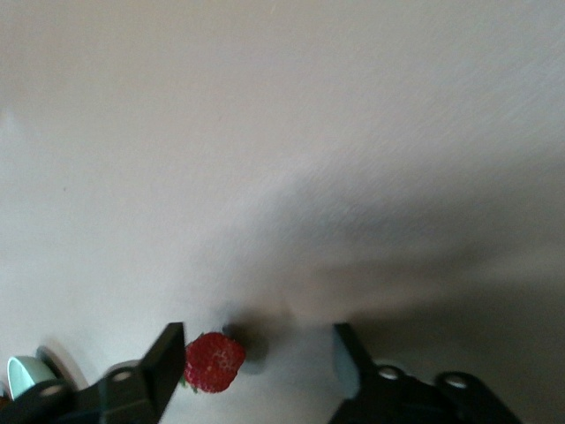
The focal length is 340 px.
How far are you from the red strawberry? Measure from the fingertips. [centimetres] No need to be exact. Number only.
3
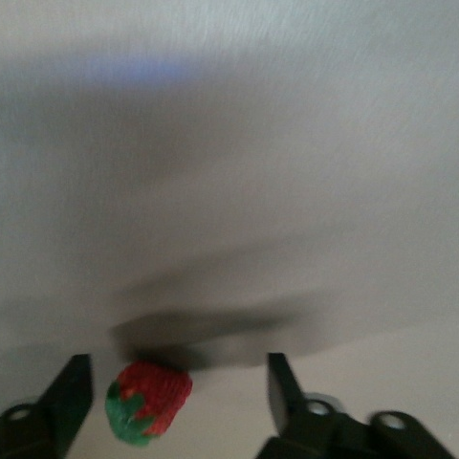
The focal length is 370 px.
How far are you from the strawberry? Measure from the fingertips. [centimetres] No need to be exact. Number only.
2
